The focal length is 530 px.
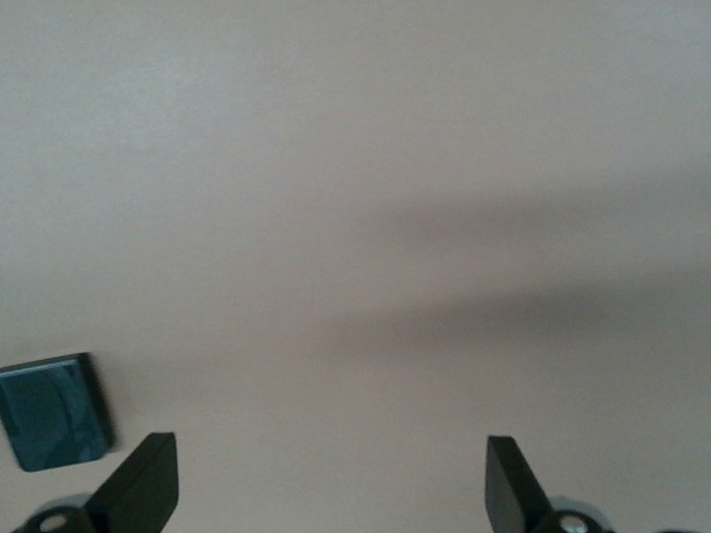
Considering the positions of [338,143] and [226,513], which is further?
[226,513]

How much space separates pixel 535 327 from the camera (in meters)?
0.39

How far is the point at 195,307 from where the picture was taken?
15.61 inches

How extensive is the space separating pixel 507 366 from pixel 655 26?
0.26 metres

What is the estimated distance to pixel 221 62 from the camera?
0.35m

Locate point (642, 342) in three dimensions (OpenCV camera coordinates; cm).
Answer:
(21.7, 5.8, 39.2)

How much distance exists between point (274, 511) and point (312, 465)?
2.12 inches

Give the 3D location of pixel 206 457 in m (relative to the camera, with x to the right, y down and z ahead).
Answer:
(-0.119, 0.152, 0.426)

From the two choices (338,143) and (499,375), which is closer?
(338,143)

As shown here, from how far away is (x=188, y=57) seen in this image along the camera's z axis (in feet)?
1.17

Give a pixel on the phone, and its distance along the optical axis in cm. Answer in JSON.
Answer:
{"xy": [51, 410], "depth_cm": 40.5}

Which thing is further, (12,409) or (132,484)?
(12,409)

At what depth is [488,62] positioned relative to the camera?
0.35m

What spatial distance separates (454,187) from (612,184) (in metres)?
0.11

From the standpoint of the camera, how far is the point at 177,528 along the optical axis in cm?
44.2

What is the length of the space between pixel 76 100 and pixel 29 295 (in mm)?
150

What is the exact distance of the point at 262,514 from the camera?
0.44m

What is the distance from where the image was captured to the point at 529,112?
356 millimetres
